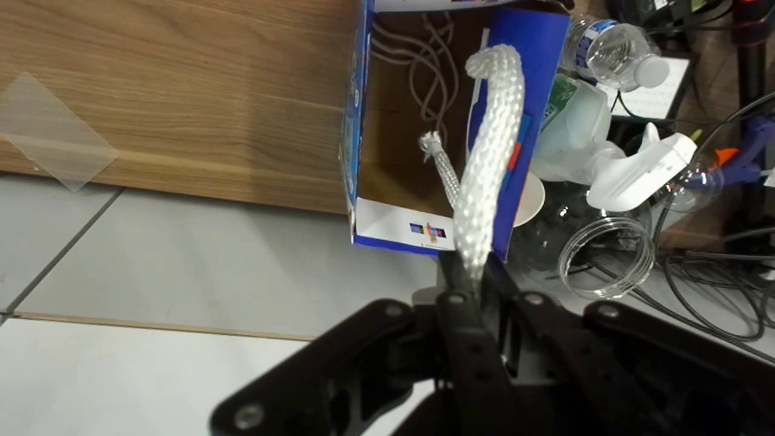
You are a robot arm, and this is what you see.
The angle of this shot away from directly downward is 30 deg.
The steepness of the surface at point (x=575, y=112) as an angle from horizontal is 52 deg.
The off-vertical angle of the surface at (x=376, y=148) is 87 deg.
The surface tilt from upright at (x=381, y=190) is 1 deg.
